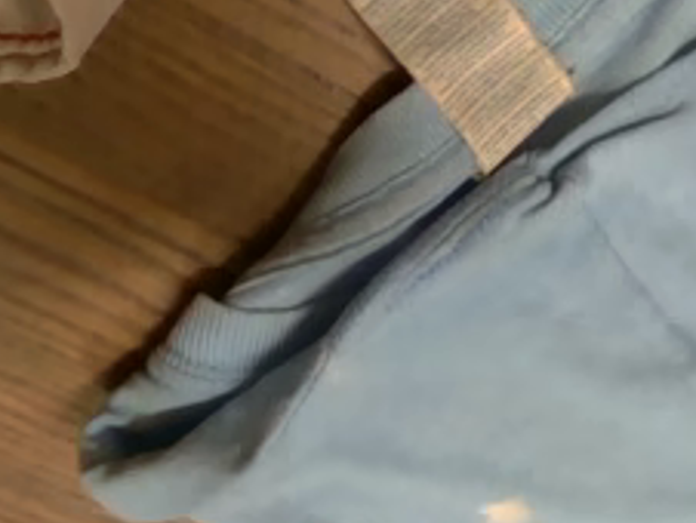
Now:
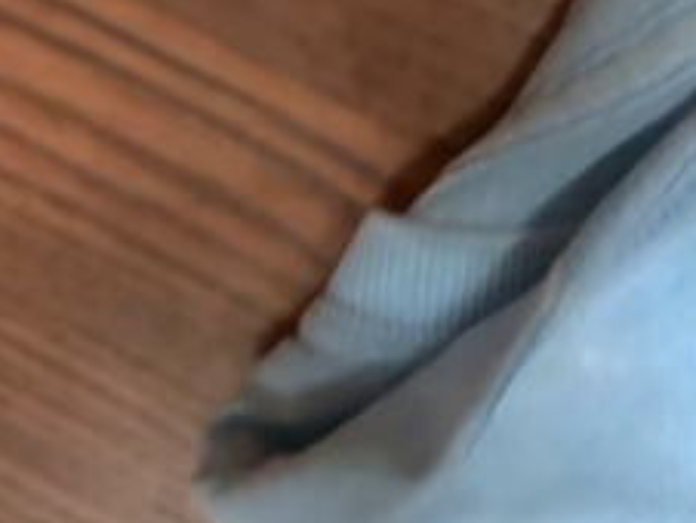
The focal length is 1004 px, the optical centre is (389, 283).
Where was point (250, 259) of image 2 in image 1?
[104, 311]
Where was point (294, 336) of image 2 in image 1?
[144, 372]
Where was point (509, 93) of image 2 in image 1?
[290, 211]
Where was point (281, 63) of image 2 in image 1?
[130, 184]
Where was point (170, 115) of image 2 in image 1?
[46, 216]
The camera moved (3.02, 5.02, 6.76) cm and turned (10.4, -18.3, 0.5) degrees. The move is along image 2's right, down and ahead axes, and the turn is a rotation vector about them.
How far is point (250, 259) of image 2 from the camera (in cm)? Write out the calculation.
In image 1: (104, 311)
Lens distortion: small
With the camera's turn undone = (104, 311) rotated by (-10.4, 18.3, -0.5) degrees = (431, 494)
Parallax in y = 494 − 259 = 235 px
Pixels from centre = 494 − 283 = 211 px
Depth = (focal length × move down − pixels from centre × move ahead) / parallax = (1004 × 5.02 − 211 × 6.76) / 235 = (5040.08 − 1426.36) / 235 = 3613.72 / 235 = 15.4 cm
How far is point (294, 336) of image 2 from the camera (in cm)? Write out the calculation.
In image 1: (144, 372)
Lens distortion: small
With the camera's turn undone = (144, 372) rotated by (-10.4, 18.3, -0.5) degrees = (469, 558)
Parallax in y = 558 − 336 = 222 px
Pixels from centre = 558 − 283 = 275 px
Depth = (focal length × move down − pixels from centre × move ahead) / parallax = (1004 × 5.02 − 275 × 6.76) / 222 = (5040.08 − 1859) / 222 = 3181.08 / 222 = 14.3 cm
